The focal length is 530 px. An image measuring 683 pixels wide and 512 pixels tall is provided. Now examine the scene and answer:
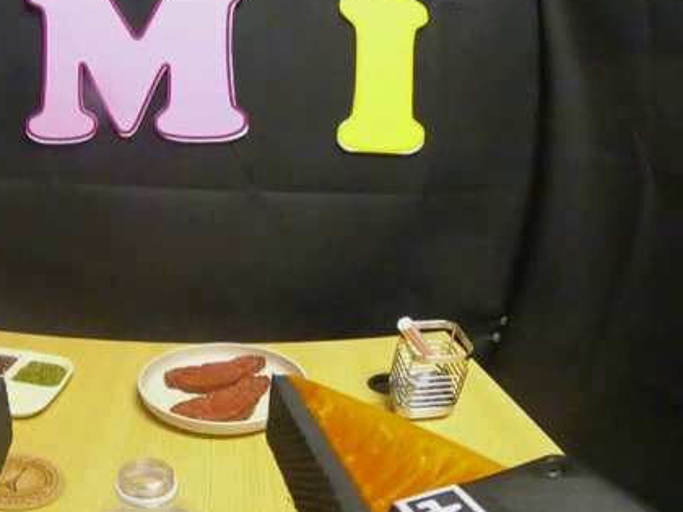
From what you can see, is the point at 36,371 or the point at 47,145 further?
the point at 47,145

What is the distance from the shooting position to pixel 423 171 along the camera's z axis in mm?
884

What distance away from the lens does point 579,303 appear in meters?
0.910

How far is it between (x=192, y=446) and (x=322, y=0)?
0.732 m

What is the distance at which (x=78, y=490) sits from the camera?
1.218 feet

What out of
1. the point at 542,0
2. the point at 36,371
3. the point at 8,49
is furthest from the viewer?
the point at 542,0

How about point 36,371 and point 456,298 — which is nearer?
point 36,371

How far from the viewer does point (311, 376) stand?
0.670 m

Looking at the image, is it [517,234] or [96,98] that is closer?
[96,98]

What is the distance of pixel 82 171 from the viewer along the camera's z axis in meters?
0.711

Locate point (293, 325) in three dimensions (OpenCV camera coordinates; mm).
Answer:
(-74, 134, 889)

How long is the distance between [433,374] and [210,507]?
0.283m

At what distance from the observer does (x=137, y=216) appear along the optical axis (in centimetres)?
75.7

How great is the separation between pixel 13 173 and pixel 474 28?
2.701ft

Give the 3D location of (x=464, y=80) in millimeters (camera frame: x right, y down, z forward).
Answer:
(230, -326, 867)

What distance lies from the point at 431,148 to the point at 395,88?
12.9 centimetres

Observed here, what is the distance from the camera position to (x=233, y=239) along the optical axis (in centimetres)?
81.3

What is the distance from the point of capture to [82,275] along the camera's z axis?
75.6 cm

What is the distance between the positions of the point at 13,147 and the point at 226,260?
38.9 centimetres

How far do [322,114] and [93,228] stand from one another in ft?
1.341

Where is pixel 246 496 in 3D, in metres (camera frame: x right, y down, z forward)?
(-0.061, 0.242, 0.420)

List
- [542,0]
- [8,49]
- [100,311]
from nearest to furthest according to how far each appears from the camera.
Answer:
1. [8,49]
2. [100,311]
3. [542,0]

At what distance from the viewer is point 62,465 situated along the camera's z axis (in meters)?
0.398
